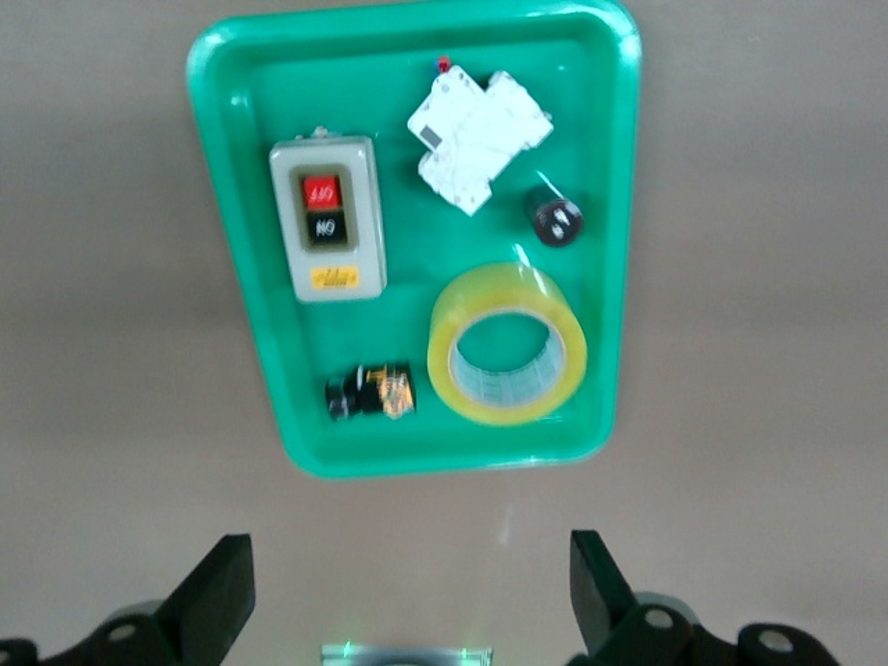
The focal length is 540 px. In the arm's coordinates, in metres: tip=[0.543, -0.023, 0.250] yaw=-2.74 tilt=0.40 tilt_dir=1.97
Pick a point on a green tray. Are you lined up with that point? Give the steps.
Green tray: at (416, 326)
Going straight down, the gripper lands at: (431, 259)
Gap right in the picture ~ -0.013 m
Gap up in the picture ~ -0.054 m
Picture right, in the arm's axes = (cos(yaw), sin(yaw)) = (cos(-2.74), sin(-2.74)) = (-0.920, -0.391)
Picture up, in the arm's axes = (-sin(yaw), cos(yaw)) = (0.391, -0.920)
Move = gap right * picture right + gap up * picture up = -0.013 * (-0.920, -0.391) + (-0.054) * (0.391, -0.920) = (-0.009, 0.055) m
Goal = tip + move = (0.543, -0.023) + (-0.009, 0.055) = (0.534, 0.032) m
Distance to move = sqrt((-0.009)**2 + 0.055**2) = 0.056 m
Lined up (within 0.02 m)? 0.056 >= 0.02, so no
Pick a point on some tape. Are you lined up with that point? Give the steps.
Tape: at (509, 343)
Going straight down, the gripper lands at: (431, 259)
Gap right in the picture ~ 0.059 m
Gap up in the picture ~ -0.070 m
Picture right, in the arm's axes = (cos(yaw), sin(yaw)) = (cos(-2.74), sin(-2.74)) = (-0.920, -0.391)
Picture up, in the arm's axes = (-sin(yaw), cos(yaw)) = (0.391, -0.920)
Move = gap right * picture right + gap up * picture up = 0.059 * (-0.920, -0.391) + (-0.070) * (0.391, -0.920) = (-0.082, 0.041) m
Goal = tip + move = (0.543, -0.023) + (-0.082, 0.041) = (0.461, 0.018) m
Distance to move = sqrt((-0.082)**2 + 0.041**2) = 0.092 m
Lined up (within 0.02 m)? 0.092 >= 0.02, so no
